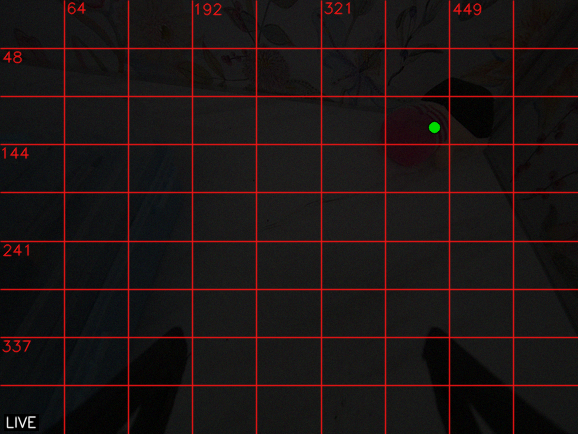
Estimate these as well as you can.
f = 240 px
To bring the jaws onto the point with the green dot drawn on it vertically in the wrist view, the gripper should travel 2.4 cm up.
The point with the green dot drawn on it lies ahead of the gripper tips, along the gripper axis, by 29.2 cm.
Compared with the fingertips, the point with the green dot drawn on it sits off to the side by 19.2 cm to the right.
